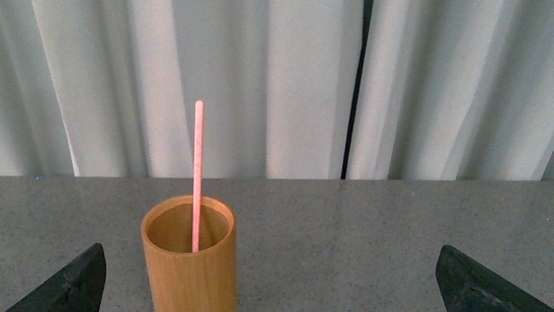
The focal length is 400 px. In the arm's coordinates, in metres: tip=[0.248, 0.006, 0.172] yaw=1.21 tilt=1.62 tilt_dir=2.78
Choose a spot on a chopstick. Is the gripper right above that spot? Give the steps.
Chopstick: at (196, 169)
Going straight down, the gripper lands: below the image
Offset right in the image ≈ -0.043 m
Offset up in the image ≈ 0.248 m
Image right, in the arm's axes = (cos(yaw), sin(yaw)) = (cos(1.21), sin(1.21)) = (0.353, 0.936)
Image up, in the arm's axes = (-sin(yaw), cos(yaw)) = (-0.936, 0.353)
Move = offset right × image right + offset up × image up = -0.043 × (0.353, 0.936) + 0.248 × (-0.936, 0.353) = (-0.247, 0.047) m
Target = tip + move = (0.248, 0.006) + (-0.247, 0.047) = (0.001, 0.053) m
Length of the move = √((-0.247)² + 0.047²) = 0.251 m
Lined up (within 0.02 m)? 0.251 ≥ 0.02, so no
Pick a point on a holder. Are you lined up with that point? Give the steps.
Holder: at (190, 298)
Going straight down, the gripper lands: below the image
Offset right in the image ≈ -0.048 m
Offset up in the image ≈ 0.170 m
Image right, in the arm's axes = (cos(yaw), sin(yaw)) = (cos(1.21), sin(1.21)) = (0.353, 0.936)
Image up, in the arm's axes = (-sin(yaw), cos(yaw)) = (-0.936, 0.353)
Move = offset right × image right + offset up × image up = -0.048 × (0.353, 0.936) + 0.170 × (-0.936, 0.353) = (-0.176, 0.015) m
Target = tip + move = (0.248, 0.006) + (-0.176, 0.015) = (0.072, 0.021) m
Length of the move = √((-0.176)² + 0.015²) = 0.177 m
Lined up (within 0.02 m)? 0.177 ≥ 0.02, so no
